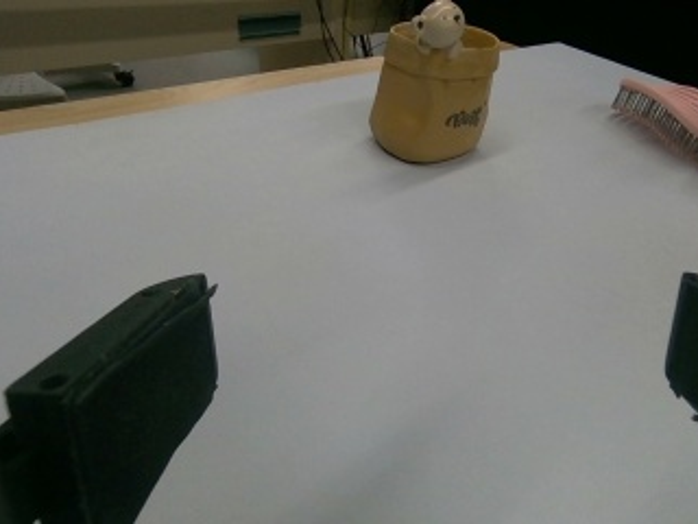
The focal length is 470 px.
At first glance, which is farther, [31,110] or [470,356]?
[31,110]

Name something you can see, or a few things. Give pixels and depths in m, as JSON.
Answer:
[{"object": "cup", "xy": [432, 92], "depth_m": 0.295}, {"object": "brush", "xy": [681, 118], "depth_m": 0.359}]

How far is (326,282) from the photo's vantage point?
23.0 centimetres

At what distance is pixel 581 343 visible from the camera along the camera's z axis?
205 millimetres

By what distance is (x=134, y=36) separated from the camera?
1.28 meters

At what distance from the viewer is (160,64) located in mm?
2024

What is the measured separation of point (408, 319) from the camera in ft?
0.70

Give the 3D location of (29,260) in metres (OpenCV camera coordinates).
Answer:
(-0.148, -0.001, 0.232)

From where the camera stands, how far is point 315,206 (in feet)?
0.92

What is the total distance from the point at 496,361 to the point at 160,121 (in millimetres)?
298

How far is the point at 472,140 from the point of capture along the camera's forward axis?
1.088 feet

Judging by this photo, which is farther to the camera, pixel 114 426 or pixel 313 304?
pixel 313 304

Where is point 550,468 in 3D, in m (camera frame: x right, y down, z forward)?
(0.070, 0.072, 0.159)

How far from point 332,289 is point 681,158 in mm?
335

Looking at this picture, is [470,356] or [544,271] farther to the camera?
[544,271]

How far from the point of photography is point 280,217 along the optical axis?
271 mm

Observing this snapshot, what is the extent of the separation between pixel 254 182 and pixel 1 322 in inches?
5.78

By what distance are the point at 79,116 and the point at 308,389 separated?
11.97 inches
